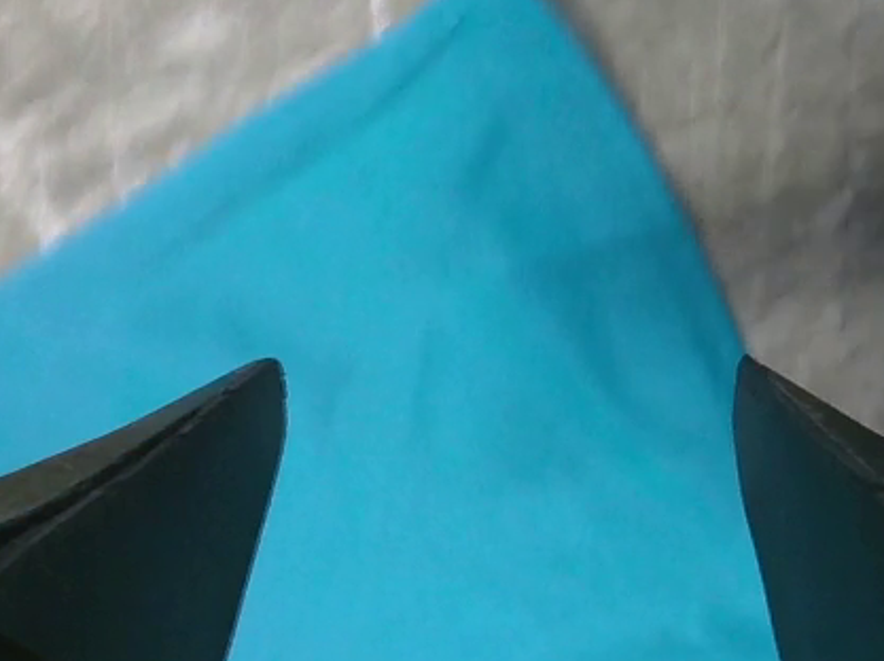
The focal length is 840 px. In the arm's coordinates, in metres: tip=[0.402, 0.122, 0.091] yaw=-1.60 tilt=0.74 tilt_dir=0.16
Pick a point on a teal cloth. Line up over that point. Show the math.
Teal cloth: at (505, 598)
Spot straight below the gripper: (563, 308)
Offset right in the image ≈ -0.017 m
Offset up in the image ≈ -0.086 m
Image right, in the arm's axes = (cos(yaw), sin(yaw)) = (cos(-1.60), sin(-1.60)) = (-0.029, -1.000)
Image up, in the arm's axes = (-sin(yaw), cos(yaw)) = (1.000, -0.029)
Move = offset right × image right + offset up × image up = -0.017 × (-0.029, -1.000) + (-0.086) × (1.000, -0.029) = (-0.086, 0.019) m
Target = tip + move = (0.402, 0.122) + (-0.086, 0.019) = (0.316, 0.141) m
Length of the move = √((-0.086)² + 0.019²) = 0.088 m
Lined up to begin with (within 0.02 m)? 0.088 ≥ 0.02, so no
